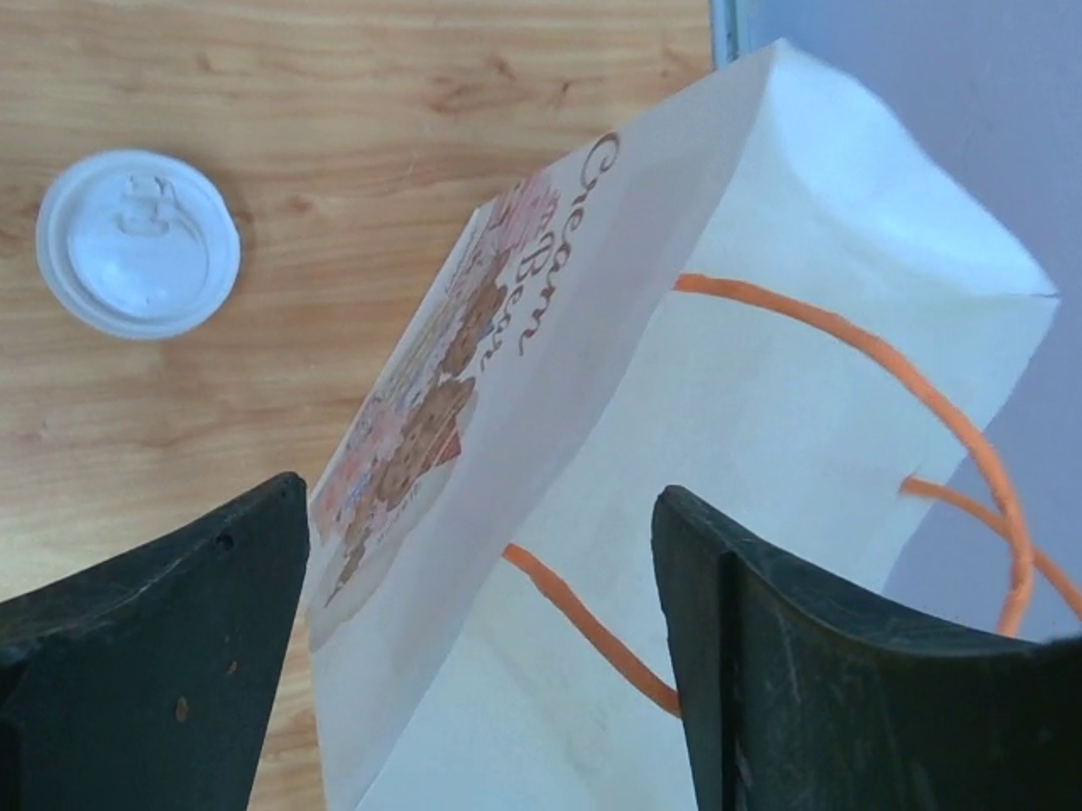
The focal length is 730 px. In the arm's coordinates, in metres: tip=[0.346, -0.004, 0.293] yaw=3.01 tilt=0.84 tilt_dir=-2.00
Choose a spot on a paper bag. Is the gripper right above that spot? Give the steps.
Paper bag: at (580, 387)
Where the gripper would land: (352, 397)
Offset right in the image ≈ 0.034 m
Offset up in the image ≈ 0.019 m
Image right, in the arm's axes = (cos(yaw), sin(yaw)) = (cos(3.01), sin(3.01)) = (-0.991, 0.131)
Image up, in the arm's axes = (-sin(yaw), cos(yaw)) = (-0.131, -0.991)
Move = offset right × image right + offset up × image up = 0.034 × (-0.991, 0.131) + 0.019 × (-0.131, -0.991) = (-0.036, -0.014) m
New position = tip + move = (0.346, -0.004) + (-0.036, -0.014) = (0.310, -0.018) m
Length of the move = √((-0.036)² + (-0.014)²) = 0.039 m
Lined up (within 0.02 m)? 0.039 ≥ 0.02, so no
